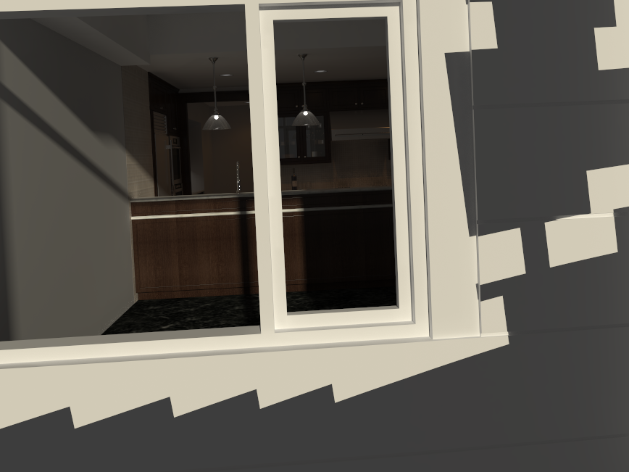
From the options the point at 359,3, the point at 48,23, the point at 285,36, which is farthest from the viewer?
the point at 285,36

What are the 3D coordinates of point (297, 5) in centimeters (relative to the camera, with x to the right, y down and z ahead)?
(-8, -109, 294)

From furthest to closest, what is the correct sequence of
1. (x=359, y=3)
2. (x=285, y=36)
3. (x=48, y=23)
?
(x=285, y=36) > (x=48, y=23) > (x=359, y=3)

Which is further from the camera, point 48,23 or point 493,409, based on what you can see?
point 48,23

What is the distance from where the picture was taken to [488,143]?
2945 millimetres

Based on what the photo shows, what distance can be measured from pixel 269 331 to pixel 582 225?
5.13ft

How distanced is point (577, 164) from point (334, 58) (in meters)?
4.78

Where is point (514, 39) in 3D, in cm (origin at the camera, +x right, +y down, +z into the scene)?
(93, -91, 289)

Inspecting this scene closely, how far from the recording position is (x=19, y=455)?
118 inches

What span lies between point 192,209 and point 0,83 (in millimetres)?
3152

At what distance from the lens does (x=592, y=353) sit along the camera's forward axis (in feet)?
10.2

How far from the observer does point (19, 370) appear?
2941 millimetres

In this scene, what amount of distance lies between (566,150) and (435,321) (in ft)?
3.33

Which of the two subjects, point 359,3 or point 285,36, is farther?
point 285,36

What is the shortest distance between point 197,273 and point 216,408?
13.1 ft

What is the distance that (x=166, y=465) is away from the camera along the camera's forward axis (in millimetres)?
3030

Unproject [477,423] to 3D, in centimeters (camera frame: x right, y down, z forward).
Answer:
(77, 88, 311)

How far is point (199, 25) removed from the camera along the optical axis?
6.50 metres

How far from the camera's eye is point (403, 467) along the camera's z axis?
3104 mm

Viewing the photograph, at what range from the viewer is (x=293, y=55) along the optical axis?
22.9 feet

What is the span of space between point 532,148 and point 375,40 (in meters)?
4.00

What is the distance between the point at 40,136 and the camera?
4391 mm
